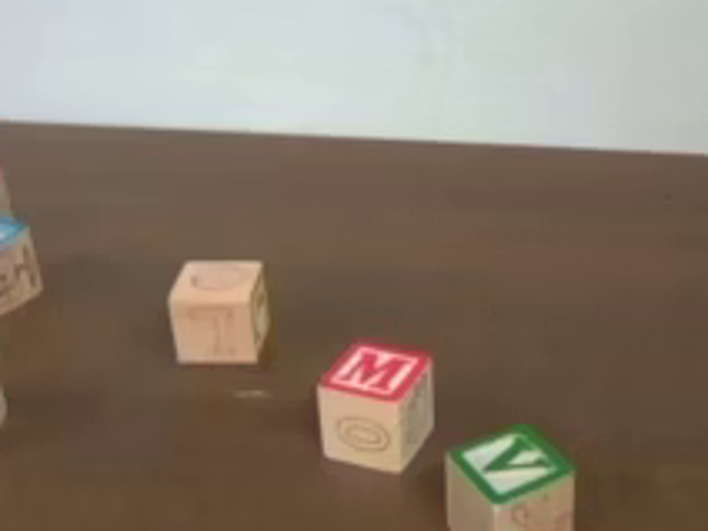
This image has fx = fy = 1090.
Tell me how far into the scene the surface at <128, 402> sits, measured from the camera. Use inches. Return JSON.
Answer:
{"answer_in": 17.0}
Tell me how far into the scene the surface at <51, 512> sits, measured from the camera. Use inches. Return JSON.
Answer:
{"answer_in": 15.0}
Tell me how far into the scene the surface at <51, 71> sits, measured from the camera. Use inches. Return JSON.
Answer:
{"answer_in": 26.4}
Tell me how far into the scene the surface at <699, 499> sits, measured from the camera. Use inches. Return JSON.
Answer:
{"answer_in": 14.0}
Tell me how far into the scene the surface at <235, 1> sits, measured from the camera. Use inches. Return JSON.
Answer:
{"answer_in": 24.5}
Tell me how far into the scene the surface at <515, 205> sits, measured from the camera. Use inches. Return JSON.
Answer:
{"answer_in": 22.1}
